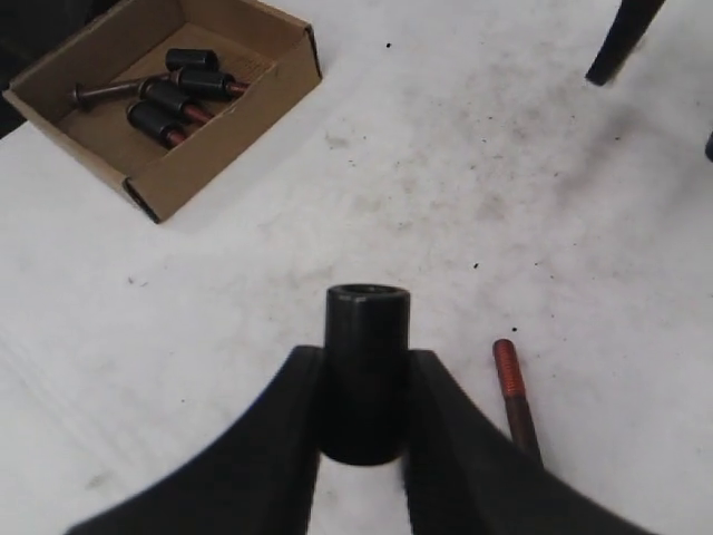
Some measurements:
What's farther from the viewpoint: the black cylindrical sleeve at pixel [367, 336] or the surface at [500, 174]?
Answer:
the surface at [500, 174]
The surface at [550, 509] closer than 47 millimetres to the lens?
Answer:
no
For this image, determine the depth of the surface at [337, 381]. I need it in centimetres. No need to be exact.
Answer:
around 11 centimetres
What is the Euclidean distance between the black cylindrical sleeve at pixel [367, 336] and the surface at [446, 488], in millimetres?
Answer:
around 38 millimetres
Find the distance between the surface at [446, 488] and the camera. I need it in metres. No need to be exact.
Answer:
around 0.07 metres
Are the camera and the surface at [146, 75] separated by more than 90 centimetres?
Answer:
no
